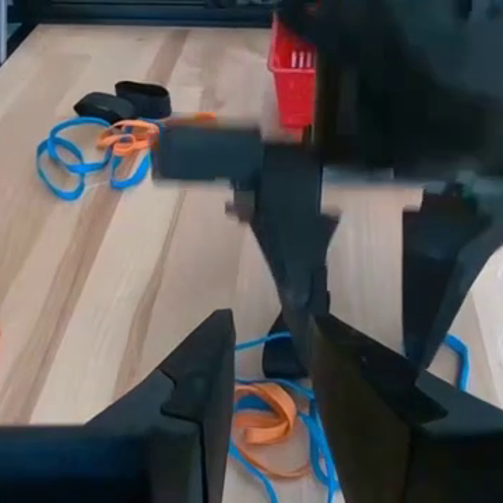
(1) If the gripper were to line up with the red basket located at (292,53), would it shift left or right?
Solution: Right
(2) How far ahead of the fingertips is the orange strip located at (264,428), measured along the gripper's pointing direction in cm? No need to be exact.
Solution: Approx. 8 cm
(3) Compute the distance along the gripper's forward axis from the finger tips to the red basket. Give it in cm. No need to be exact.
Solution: Approx. 37 cm
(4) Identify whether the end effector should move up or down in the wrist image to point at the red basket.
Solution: Up
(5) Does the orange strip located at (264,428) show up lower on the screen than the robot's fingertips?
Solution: Yes
